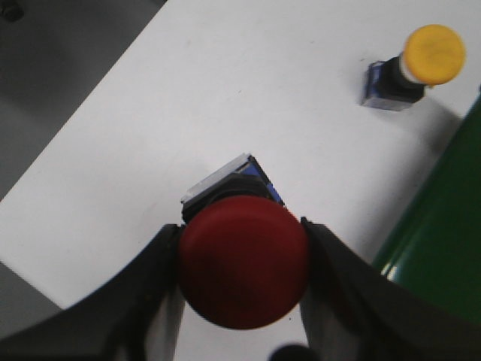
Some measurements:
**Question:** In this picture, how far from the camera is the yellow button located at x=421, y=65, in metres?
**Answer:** 0.227 metres

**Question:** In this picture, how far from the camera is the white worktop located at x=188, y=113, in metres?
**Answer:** 0.293 metres

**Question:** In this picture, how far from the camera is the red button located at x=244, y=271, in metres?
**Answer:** 0.102 metres

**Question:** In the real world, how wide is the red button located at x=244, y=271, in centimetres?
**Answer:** 3.5 centimetres

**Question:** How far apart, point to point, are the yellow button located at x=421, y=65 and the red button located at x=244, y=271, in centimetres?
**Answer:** 18.8 centimetres

